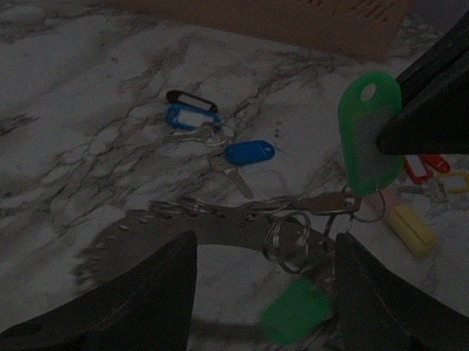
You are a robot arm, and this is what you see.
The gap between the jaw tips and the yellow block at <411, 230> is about 26.1 centimeters.
